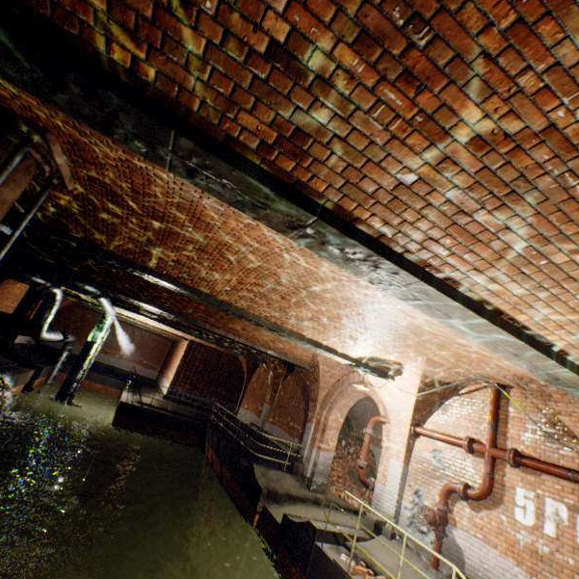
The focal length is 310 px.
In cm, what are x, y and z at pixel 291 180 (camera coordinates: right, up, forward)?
(2, 89, 250)

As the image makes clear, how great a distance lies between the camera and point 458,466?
7723mm

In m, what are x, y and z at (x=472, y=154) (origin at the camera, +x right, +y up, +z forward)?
(1.21, 0.90, 2.03)

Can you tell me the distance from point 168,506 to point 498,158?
20.9 metres

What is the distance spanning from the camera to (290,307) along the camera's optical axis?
683 cm

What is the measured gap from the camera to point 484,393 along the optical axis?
7904mm

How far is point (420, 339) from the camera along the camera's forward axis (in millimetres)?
6322

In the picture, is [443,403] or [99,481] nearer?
[443,403]

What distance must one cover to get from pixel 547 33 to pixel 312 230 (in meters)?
1.84

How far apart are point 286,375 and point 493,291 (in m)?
15.4

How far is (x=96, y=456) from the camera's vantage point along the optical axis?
52.2 feet

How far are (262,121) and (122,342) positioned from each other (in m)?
30.3

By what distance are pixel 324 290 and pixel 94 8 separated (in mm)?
4450

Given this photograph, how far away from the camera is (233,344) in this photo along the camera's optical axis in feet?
54.7

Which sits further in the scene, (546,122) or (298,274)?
(298,274)

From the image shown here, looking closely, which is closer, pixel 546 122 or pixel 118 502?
pixel 546 122

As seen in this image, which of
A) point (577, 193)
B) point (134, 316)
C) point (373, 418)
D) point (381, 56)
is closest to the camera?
point (381, 56)

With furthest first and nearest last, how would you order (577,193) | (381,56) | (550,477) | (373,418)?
(373,418), (550,477), (577,193), (381,56)

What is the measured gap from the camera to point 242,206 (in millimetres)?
2824

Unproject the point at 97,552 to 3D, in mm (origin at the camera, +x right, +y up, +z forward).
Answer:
(-7965, -10902, 13008)

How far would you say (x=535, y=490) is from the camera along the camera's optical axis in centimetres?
629

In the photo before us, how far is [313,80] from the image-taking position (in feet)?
6.04

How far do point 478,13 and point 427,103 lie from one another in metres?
0.44
